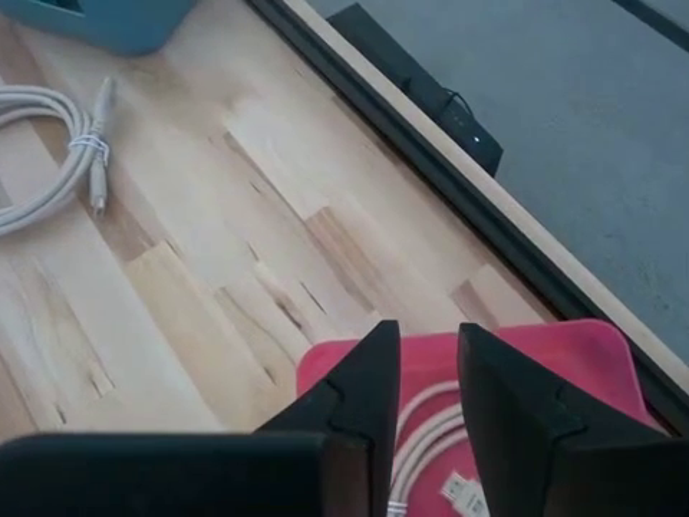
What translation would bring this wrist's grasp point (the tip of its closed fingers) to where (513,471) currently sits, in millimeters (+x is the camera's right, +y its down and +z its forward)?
(6, 14, -38)

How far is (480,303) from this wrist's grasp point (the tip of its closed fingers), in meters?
0.238

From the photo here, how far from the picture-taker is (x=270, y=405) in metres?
0.320

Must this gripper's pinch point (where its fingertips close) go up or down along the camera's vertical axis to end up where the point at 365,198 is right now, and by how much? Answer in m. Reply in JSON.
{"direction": "up", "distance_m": 0.067}

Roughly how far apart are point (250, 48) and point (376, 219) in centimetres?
21.7

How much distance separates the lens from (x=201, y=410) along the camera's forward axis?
324 mm

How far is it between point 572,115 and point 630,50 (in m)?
0.372

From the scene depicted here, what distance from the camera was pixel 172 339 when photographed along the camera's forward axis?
0.345 metres

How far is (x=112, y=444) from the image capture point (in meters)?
0.036

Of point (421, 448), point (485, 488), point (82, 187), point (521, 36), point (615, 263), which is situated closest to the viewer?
point (485, 488)

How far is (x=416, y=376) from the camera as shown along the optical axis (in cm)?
28.8

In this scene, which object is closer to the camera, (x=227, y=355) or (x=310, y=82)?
(x=227, y=355)

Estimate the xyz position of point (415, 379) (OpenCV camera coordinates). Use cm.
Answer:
(4.5, 7.6, 28.9)

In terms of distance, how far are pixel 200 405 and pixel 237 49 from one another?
32.0 cm

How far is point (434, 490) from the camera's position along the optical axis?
0.278m

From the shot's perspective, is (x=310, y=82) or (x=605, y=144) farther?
(x=605, y=144)

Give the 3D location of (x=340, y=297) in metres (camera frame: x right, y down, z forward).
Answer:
(-0.002, 0.029, 0.345)

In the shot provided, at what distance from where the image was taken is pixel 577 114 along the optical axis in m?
1.422

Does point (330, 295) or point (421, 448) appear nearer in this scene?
point (421, 448)

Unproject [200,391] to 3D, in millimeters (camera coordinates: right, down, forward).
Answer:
(-98, 91, 329)

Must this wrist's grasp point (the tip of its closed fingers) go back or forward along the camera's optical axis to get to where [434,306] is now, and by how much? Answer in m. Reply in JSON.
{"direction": "forward", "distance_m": 0.228}

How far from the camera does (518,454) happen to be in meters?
0.068

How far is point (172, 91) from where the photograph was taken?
0.434 m

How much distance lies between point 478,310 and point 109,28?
0.389 m

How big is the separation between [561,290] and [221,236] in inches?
10.20

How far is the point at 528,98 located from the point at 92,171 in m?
1.414

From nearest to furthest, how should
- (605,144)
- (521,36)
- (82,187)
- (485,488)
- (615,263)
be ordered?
(485,488)
(82,187)
(615,263)
(605,144)
(521,36)
